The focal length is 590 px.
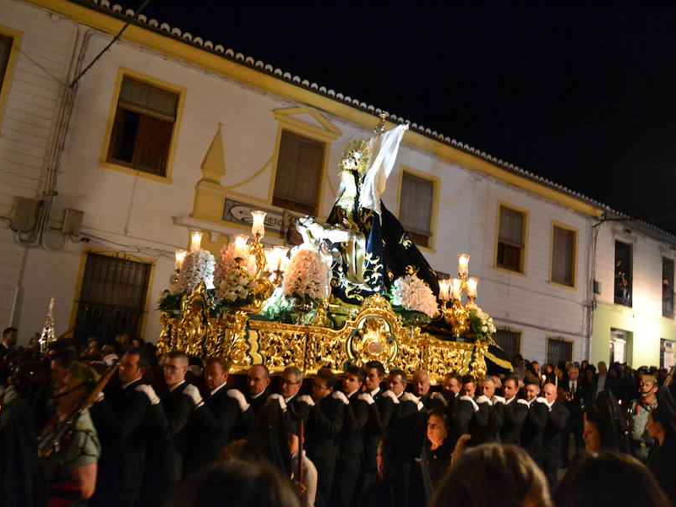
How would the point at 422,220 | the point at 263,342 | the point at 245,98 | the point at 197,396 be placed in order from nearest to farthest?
the point at 197,396 < the point at 263,342 < the point at 245,98 < the point at 422,220

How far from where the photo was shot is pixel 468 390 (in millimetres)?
7425

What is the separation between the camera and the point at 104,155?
1135cm

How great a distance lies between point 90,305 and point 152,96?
4.44 m

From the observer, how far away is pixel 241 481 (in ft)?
5.10

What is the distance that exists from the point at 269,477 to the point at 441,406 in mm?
4050

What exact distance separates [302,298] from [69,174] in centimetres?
635

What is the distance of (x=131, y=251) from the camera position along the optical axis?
37.4ft

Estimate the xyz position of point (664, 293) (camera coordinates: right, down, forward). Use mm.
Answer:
(12776, 1570, 23337)

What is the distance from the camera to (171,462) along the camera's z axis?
5.16 metres

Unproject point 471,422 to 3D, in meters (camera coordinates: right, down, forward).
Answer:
(1.61, 2.04, 7.12)

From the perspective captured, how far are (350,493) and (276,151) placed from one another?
8800 millimetres

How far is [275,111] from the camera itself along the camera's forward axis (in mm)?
13437

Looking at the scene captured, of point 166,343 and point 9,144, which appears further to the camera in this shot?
point 9,144

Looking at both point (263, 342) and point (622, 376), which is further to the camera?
point (622, 376)

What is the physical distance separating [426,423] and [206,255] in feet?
14.0

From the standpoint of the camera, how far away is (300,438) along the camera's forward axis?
401 centimetres

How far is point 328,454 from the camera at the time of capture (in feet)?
19.3

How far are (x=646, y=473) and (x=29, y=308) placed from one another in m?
10.4

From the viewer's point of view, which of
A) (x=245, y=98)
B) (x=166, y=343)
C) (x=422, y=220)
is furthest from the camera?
(x=422, y=220)

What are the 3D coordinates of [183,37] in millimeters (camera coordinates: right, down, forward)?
(-3192, -4467, 12089)

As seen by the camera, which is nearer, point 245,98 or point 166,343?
point 166,343

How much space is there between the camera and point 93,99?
1132 cm
